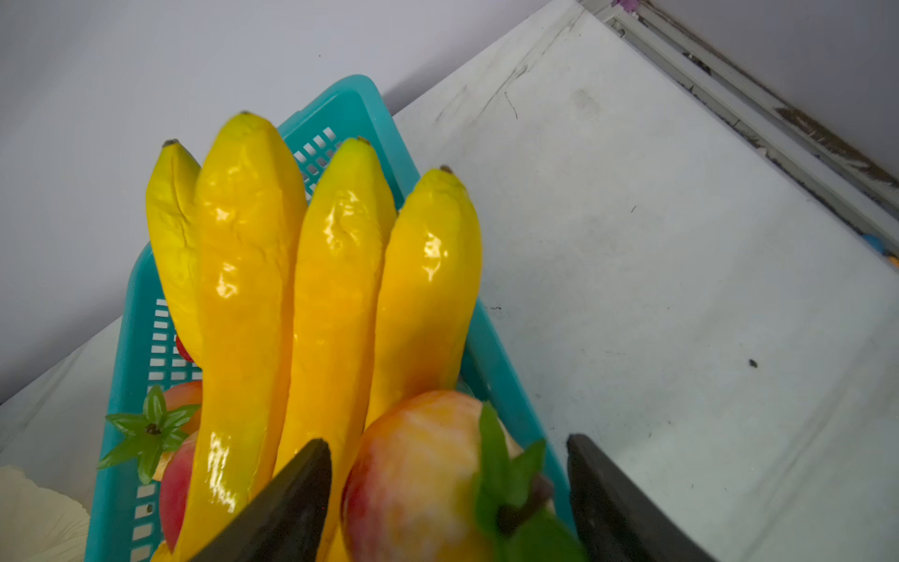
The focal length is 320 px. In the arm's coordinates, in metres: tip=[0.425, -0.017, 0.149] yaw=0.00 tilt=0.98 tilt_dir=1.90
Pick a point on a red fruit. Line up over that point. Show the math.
Red fruit: pixel (418, 481)
Where the gripper would land: (440, 451)
Gap right in the picture: about 0.004 m
Gap up in the picture: about -0.004 m
Picture right, in the arm's axes = (cos(yaw), sin(yaw)) = (cos(0.00), sin(0.00)) = (1.000, 0.000)
Picture up, in the arm's axes = (-sin(yaw), cos(yaw)) = (0.000, 1.000)
Move = gap right * picture right + gap up * picture up = 0.004 * (1.000, 0.000) + (-0.004) * (0.000, 1.000) = (0.004, -0.004) m
New position = tip + move = (0.425, -0.017) + (0.004, -0.004) = (0.429, -0.021) m
Distance to move = sqrt(0.004^2 + (-0.004)^2) = 0.006 m
Lined up to begin with (within 0.02 m)? 0.006 < 0.02, so yes
